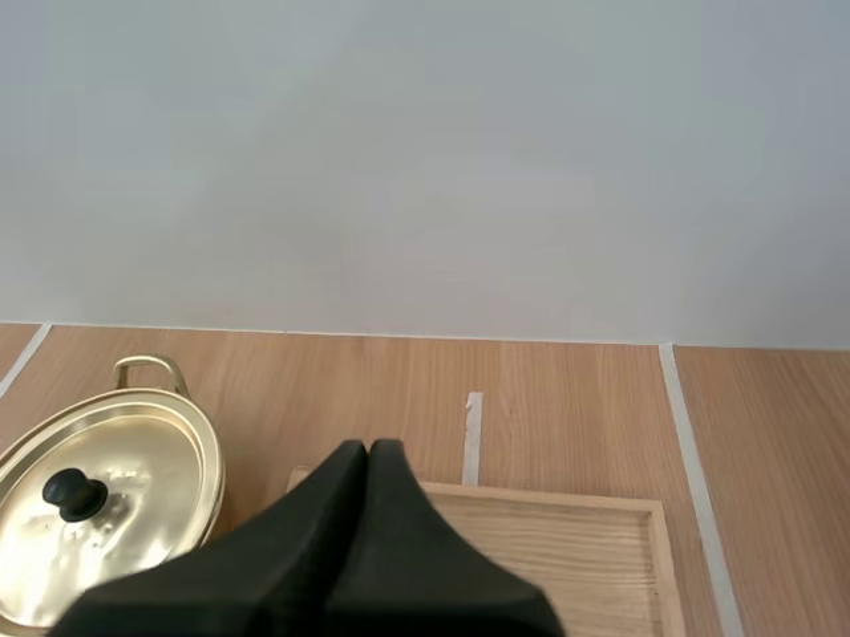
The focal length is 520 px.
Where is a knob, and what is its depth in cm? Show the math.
Pixel: (77, 496)
Edges: (55, 474), (94, 512)
Size in pixels = √((94 − 55)² + (512 − 474)²) = 54 px
True size ≈ 3.3 cm
Distance from the camera = focal length × true size ÷ size in pixels = 520 × 3.3 ÷ 54 = 31.8 cm
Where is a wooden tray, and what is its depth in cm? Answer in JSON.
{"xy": [594, 551], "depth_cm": 33.8}
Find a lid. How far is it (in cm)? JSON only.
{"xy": [113, 485], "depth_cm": 32.8}
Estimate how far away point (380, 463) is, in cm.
10.5
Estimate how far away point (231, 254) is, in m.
0.425
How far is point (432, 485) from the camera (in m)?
0.363
